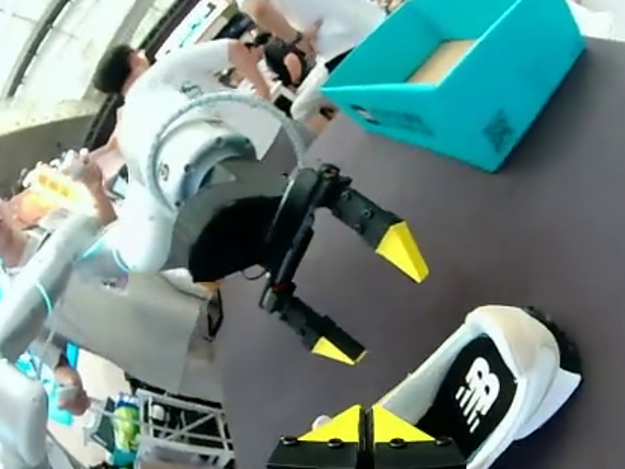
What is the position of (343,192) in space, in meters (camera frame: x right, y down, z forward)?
(0.020, -0.029, 0.213)

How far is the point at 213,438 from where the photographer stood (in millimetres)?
1760

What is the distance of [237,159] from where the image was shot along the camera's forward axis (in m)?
0.272

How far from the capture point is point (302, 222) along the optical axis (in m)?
0.241

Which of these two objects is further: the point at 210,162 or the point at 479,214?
the point at 479,214

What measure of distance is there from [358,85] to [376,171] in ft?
0.687

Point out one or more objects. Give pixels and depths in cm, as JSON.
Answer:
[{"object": "shoe", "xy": [489, 380], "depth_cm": 17.4}]

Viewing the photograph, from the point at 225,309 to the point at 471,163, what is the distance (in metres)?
0.700

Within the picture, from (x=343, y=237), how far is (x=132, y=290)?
26.55 inches

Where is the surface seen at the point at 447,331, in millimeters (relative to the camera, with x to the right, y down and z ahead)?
(138, 98, 294)

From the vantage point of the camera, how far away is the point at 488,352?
0.178 metres

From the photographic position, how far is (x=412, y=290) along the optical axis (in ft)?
1.175

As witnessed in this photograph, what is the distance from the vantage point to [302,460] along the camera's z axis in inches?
2.53

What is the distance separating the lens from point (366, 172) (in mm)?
570

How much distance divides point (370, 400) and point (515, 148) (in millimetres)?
358

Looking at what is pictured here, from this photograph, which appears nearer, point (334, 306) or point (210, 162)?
point (210, 162)

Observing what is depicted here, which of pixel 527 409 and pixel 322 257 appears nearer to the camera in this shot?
pixel 527 409

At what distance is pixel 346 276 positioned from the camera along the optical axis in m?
0.471
